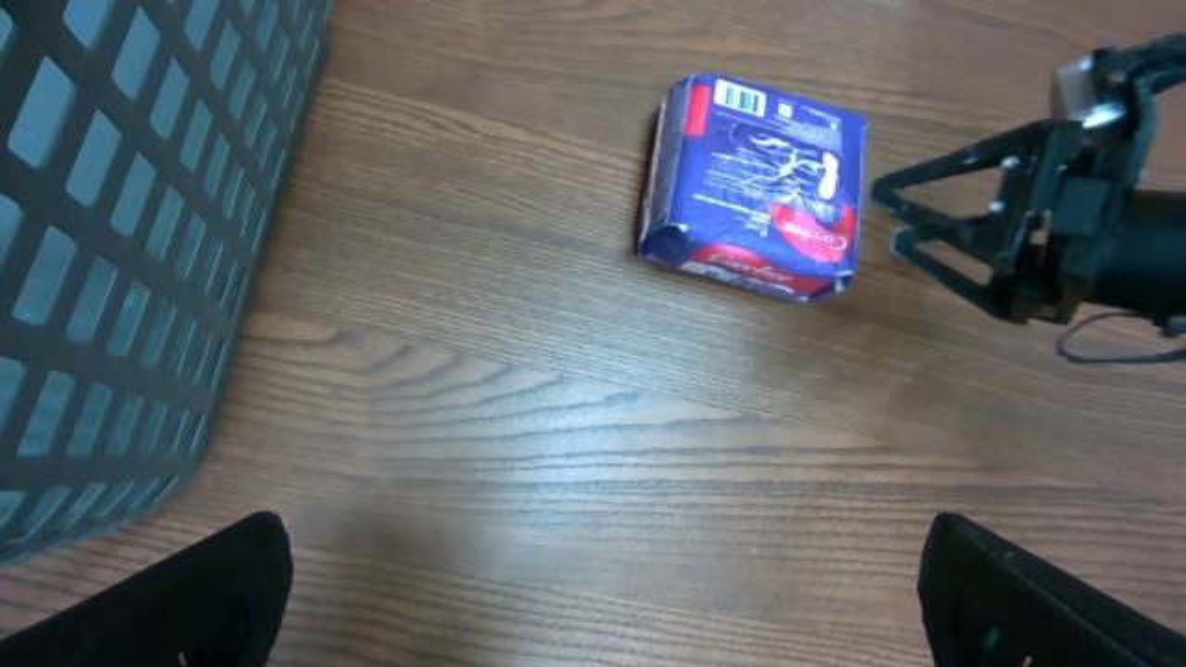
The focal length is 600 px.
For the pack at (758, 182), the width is 132 millimeters.
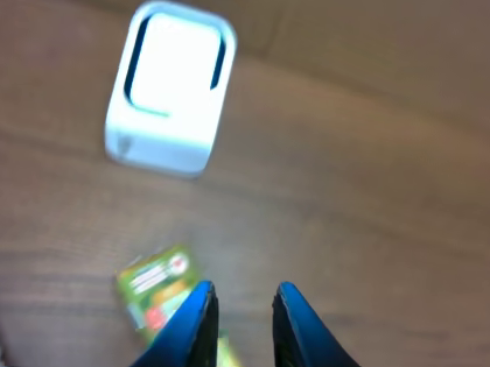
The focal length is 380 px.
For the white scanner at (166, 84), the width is 88 millimeters.
